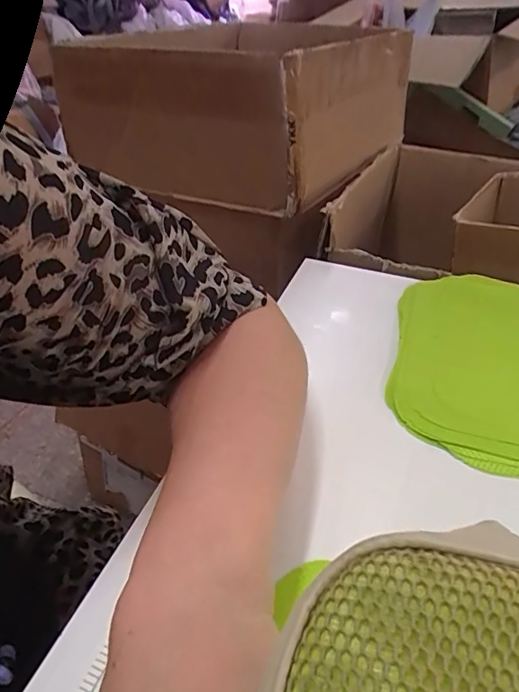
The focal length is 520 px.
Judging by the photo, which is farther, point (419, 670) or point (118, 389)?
point (118, 389)

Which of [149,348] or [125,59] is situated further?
[125,59]

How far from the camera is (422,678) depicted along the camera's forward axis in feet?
0.409

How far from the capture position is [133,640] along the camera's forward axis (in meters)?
0.175

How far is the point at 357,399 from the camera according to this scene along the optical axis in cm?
48.7

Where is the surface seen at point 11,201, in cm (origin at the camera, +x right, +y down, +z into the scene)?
(-11.2, -6.5, 23.3)

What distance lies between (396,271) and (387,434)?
0.659 feet

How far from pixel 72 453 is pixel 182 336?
3.799 ft

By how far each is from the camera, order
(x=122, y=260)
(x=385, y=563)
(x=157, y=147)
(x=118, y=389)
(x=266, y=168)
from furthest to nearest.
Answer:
(x=157, y=147) → (x=266, y=168) → (x=118, y=389) → (x=122, y=260) → (x=385, y=563)

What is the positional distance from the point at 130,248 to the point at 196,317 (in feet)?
0.170

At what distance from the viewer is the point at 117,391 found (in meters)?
0.307

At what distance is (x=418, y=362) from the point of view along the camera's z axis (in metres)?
0.475

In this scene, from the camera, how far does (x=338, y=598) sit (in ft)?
0.462

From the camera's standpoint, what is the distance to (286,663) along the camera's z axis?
0.134 metres

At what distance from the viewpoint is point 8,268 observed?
23.8cm

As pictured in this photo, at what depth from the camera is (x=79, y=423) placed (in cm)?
100.3

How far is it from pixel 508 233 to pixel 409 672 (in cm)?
58.9

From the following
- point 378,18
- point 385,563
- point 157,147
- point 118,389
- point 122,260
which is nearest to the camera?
point 385,563

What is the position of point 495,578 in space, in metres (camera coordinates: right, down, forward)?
(0.063, 0.063, 0.139)

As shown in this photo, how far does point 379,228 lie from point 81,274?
67.7 cm

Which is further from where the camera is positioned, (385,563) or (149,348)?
(149,348)

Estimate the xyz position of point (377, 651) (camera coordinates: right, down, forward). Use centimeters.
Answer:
(3.0, 7.7, 13.0)

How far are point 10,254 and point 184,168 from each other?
0.512 meters
